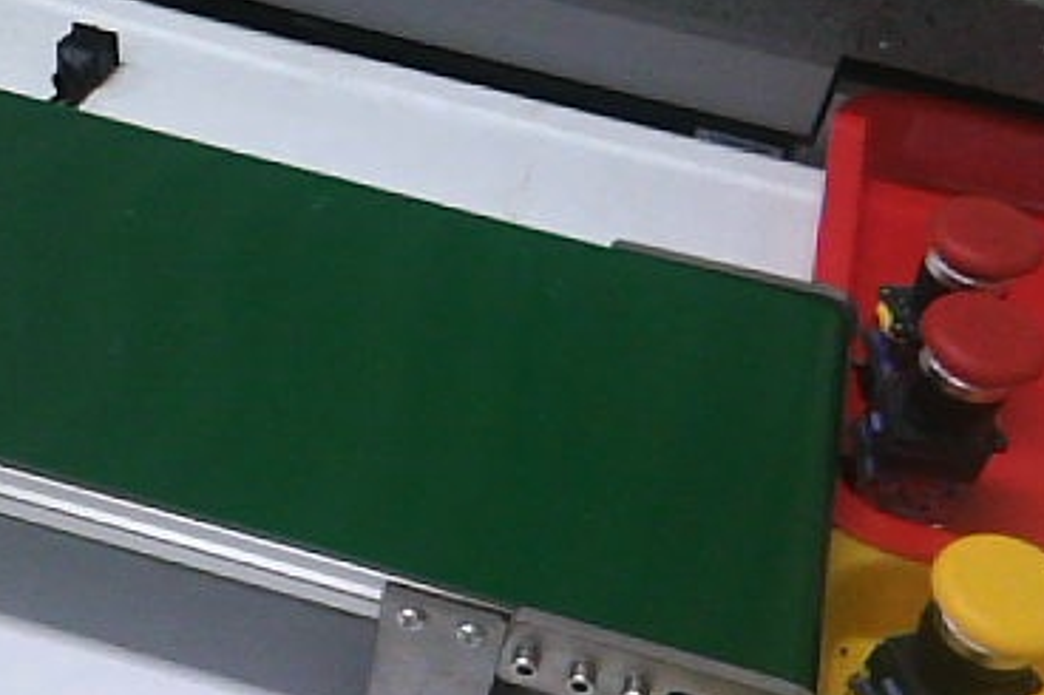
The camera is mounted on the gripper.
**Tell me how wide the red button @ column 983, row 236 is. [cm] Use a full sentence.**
The estimated width of the red button @ column 983, row 236 is 3.4 cm.

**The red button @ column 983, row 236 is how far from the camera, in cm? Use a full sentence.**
Looking through the camera, the red button @ column 983, row 236 is about 44.9 cm away.

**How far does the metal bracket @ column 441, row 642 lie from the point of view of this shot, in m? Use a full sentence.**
Along the camera's viewing axis, the metal bracket @ column 441, row 642 is 0.363 m out.

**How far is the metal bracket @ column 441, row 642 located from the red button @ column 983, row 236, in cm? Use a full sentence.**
The distance of the metal bracket @ column 441, row 642 from the red button @ column 983, row 236 is about 23.1 cm.

